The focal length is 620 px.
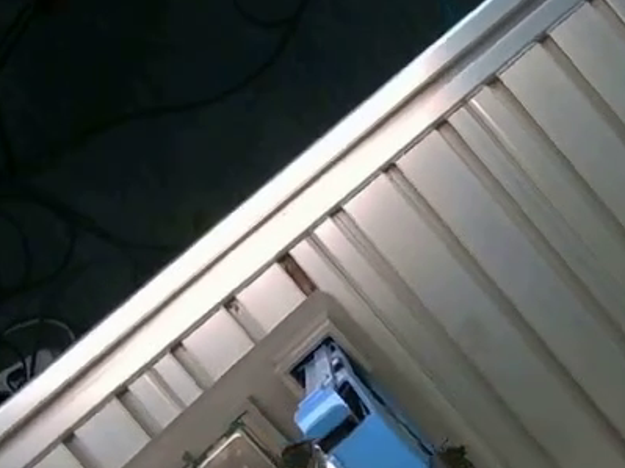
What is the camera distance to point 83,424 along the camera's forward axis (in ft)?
1.147

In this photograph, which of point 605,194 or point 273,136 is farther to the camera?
point 273,136

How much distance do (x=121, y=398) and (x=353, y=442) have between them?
0.202 metres

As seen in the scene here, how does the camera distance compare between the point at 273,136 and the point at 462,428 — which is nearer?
the point at 462,428

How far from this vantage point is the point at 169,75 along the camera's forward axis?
1.189m

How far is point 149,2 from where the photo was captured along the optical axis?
119.3cm

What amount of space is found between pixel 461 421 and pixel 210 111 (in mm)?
945

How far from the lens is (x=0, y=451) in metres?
0.349

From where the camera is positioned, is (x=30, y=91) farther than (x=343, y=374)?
Yes

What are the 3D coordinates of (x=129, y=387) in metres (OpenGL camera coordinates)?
(-0.104, -0.087, -0.351)

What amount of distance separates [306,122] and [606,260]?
34.80 inches

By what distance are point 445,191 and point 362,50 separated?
2.973 feet

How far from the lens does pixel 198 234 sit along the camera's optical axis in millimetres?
1177

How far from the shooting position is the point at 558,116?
36.2cm

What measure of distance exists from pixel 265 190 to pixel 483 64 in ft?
0.481

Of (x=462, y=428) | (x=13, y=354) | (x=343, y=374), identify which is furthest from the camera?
(x=13, y=354)

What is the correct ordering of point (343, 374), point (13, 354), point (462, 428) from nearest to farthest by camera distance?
point (343, 374) → point (462, 428) → point (13, 354)

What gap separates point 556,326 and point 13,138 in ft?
3.645

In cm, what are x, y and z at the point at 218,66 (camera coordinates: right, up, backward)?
(-17.9, 32.0, -119.3)

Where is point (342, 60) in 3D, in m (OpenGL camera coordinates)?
(0.058, 0.335, -1.201)

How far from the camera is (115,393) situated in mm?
351

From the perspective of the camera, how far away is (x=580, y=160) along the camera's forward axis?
0.361 metres

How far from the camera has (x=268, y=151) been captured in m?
1.188
